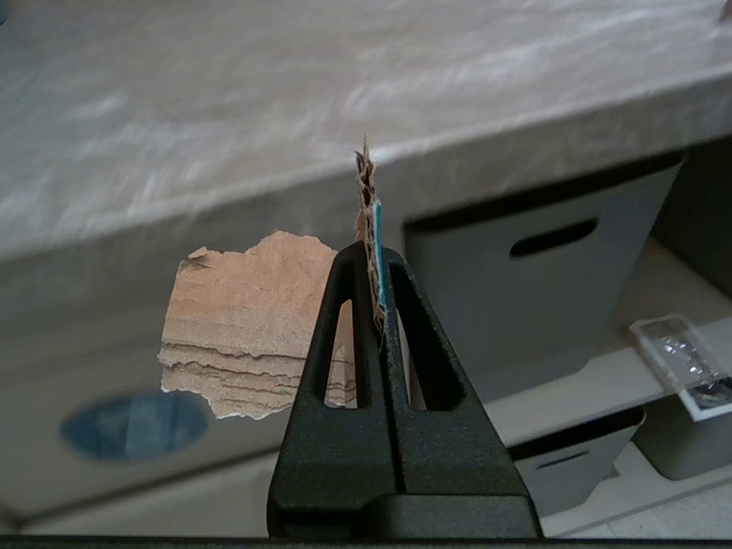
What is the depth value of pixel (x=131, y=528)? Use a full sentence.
In camera coordinates, pixel (x=131, y=528) has a depth of 406 millimeters.
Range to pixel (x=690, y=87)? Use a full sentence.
Relative to the camera, pixel (x=690, y=87) sits at a depth of 236 millimeters.
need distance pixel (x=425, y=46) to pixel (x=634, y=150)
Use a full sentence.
Between pixel (x=425, y=46) and pixel (x=634, y=150), the distance is 133 millimeters.
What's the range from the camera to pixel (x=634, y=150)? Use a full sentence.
Looking through the camera, pixel (x=634, y=150) is about 252 millimeters away.
